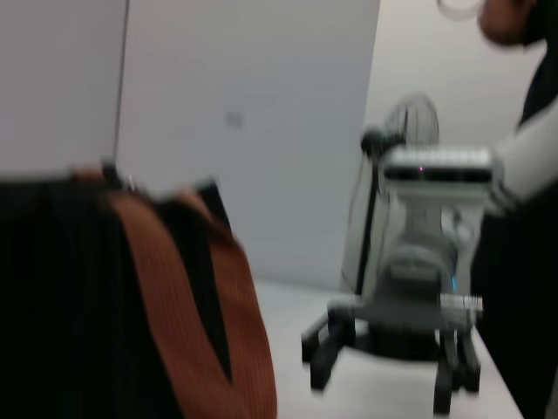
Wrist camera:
Q: If I'm looking through this camera, how far away is the surface at (x=234, y=207) in millimeters?
A: About 862 mm
Q: Report the depth value at the surface at (x=282, y=353). [millimeters]
A: About 597 mm
Q: Guess how far the surface at (x=49, y=126) is from the lens. [millimeters]
A: About 708 mm
Q: What distance is the surface at (x=481, y=141) from the camera at in millimeters?
A: About 2281 mm
Q: I'd like the distance from the camera to the surface at (x=30, y=38). [millimeters]
A: About 645 mm
